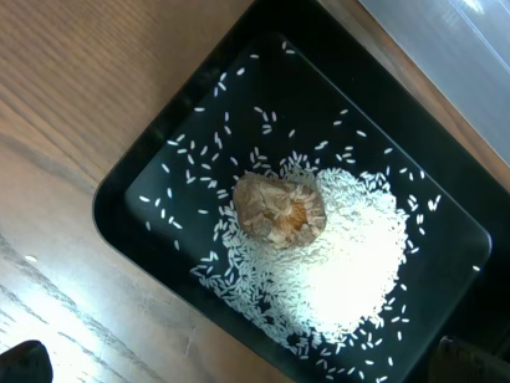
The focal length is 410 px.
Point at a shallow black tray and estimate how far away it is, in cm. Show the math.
Position in the image: (464, 302)
Opposite edges: (176, 95), (498, 341)
Span in pixels = sqrt((498 - 176)^2 + (341 - 95)^2) = 405 px
Physical span ≈ 28.2 cm
Distance from the camera = focal length * physical span / span in pixels = 410 * 28.2 / 405 = 28.5 cm
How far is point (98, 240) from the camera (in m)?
0.256
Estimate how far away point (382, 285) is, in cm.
29.8
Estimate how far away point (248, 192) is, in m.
0.253
